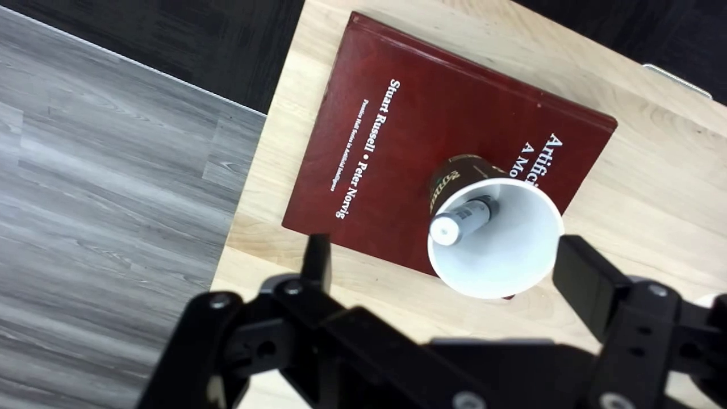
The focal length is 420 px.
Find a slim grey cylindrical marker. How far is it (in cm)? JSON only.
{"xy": [469, 220], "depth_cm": 26.2}
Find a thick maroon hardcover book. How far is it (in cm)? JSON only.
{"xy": [438, 125], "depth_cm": 35.3}
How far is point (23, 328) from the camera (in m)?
1.555
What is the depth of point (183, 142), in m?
1.280
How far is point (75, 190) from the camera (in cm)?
134.4
